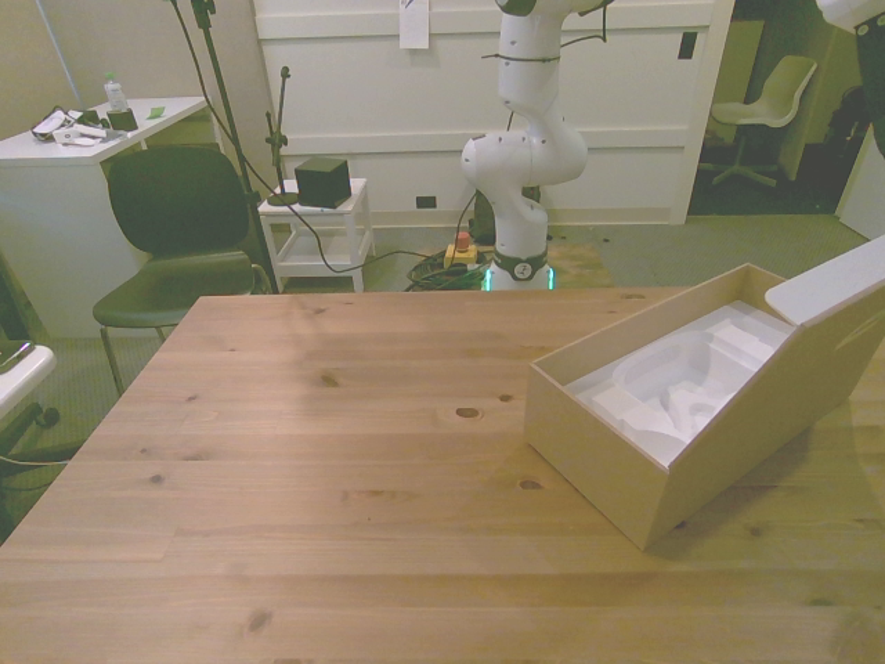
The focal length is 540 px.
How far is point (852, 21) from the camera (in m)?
0.396
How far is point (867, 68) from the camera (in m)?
0.403
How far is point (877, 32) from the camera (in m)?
0.392
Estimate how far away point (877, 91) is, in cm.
40.1
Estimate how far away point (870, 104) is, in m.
0.406
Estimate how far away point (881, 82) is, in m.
0.398
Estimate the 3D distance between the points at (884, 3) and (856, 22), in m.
0.022
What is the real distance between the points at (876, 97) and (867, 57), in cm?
3.0
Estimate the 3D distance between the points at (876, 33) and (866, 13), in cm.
1.8
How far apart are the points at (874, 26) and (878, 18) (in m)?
0.005
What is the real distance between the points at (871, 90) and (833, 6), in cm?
6.9
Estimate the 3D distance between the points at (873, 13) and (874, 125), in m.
0.077
